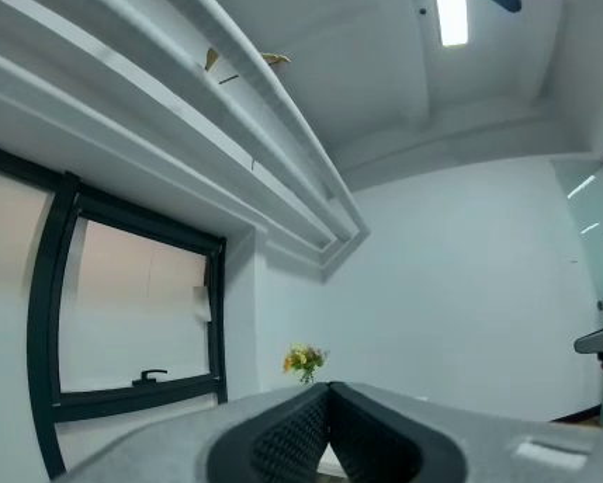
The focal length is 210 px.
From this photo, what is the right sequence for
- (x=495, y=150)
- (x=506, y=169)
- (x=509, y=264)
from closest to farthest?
(x=509, y=264)
(x=506, y=169)
(x=495, y=150)

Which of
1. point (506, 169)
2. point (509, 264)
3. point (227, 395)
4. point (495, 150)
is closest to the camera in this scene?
point (227, 395)

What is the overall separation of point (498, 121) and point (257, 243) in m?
2.870

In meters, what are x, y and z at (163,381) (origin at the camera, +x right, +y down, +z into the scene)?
(-0.705, 0.645, 0.825)

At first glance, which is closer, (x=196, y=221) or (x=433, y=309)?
(x=196, y=221)

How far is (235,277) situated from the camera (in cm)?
124.8

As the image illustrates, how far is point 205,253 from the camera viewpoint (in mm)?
1294

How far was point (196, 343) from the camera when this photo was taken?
1.073m

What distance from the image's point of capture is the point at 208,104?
774 mm

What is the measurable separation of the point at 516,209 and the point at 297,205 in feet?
6.213

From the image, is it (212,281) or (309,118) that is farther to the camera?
(309,118)

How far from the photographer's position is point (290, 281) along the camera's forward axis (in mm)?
1565

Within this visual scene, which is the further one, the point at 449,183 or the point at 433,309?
the point at 449,183

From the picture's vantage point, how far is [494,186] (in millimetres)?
1507

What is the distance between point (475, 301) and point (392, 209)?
1.107 m

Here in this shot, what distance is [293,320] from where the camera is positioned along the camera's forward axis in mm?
1435

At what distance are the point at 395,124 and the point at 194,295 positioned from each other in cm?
271.7

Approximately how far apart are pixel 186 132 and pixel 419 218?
182.4 centimetres

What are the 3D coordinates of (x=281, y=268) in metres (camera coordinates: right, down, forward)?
(-0.142, 0.192, 1.510)

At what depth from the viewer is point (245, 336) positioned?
42.33 inches

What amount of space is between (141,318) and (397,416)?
3.892ft

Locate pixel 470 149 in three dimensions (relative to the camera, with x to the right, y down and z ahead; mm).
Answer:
(1709, -1057, 1807)

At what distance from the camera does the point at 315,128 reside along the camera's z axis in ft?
7.932
